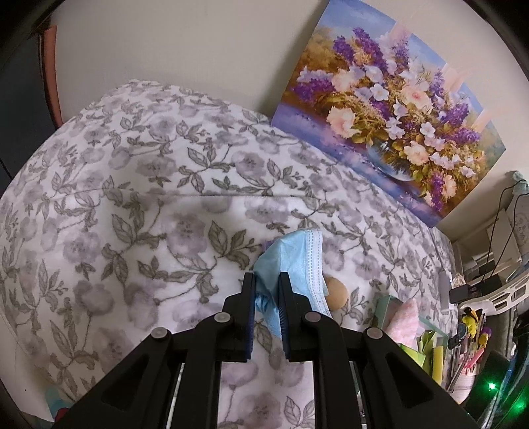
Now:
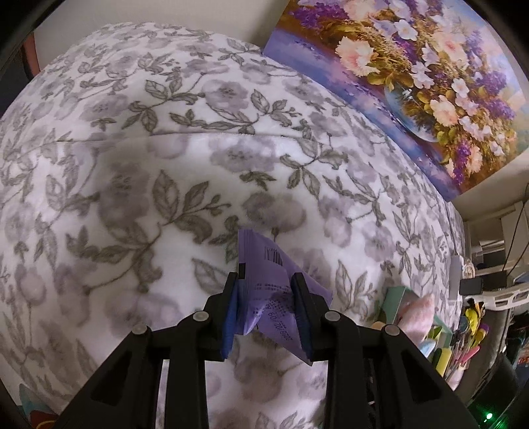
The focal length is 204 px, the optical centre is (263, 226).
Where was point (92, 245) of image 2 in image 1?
[162, 270]
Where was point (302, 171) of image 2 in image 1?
[307, 220]
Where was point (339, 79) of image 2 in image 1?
[330, 142]
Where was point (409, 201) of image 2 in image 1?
[392, 233]
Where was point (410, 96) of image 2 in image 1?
[387, 147]
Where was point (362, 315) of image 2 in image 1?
[358, 320]
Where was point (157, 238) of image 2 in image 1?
[214, 266]
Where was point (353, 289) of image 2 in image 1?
[349, 300]
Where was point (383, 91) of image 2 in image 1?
[365, 147]
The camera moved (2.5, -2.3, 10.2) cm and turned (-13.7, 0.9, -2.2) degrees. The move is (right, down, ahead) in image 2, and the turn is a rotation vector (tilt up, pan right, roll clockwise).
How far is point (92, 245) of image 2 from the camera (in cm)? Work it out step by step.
Same point in image 1: (162, 270)
Lens distortion: too large to triangulate
Depth by eye ≈ 14.0 cm
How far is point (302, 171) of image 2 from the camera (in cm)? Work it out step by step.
Same point in image 1: (307, 220)
Lens distortion: small
With the camera's turn undone = (307, 220) rotated by (13.7, -0.9, 2.2) degrees = (306, 172)
Disparity in x = 306 - 302 = 4 px, too small to triangulate
Depth by eye ≈ 23.2 cm
